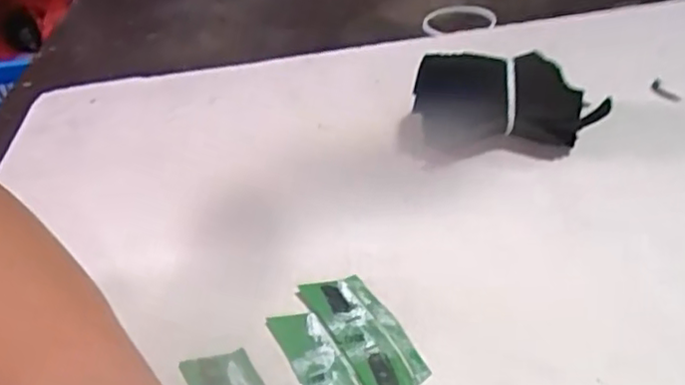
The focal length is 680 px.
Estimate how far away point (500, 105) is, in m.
0.354
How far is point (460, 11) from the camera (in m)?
0.520
